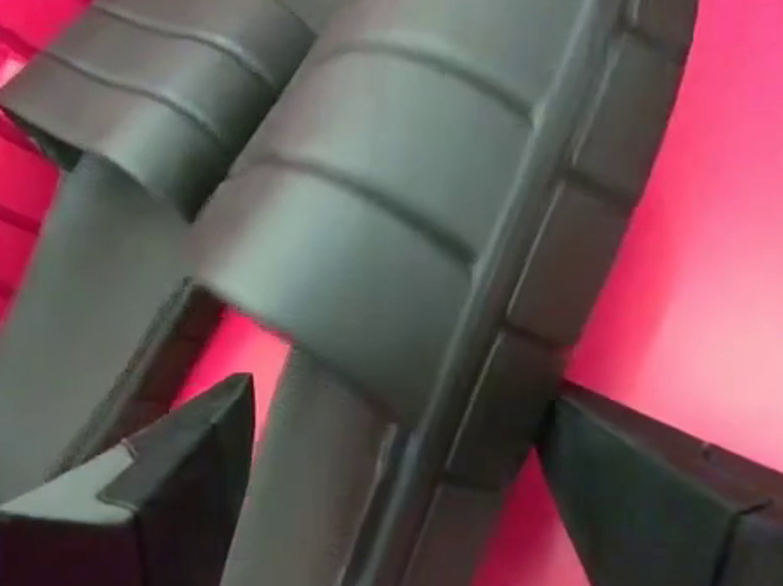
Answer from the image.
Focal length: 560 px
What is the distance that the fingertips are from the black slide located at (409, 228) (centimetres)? 4.0 centimetres
